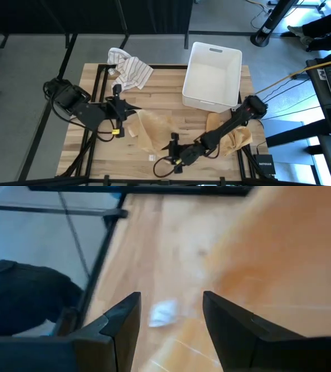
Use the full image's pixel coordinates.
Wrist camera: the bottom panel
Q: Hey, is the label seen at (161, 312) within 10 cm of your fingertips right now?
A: No
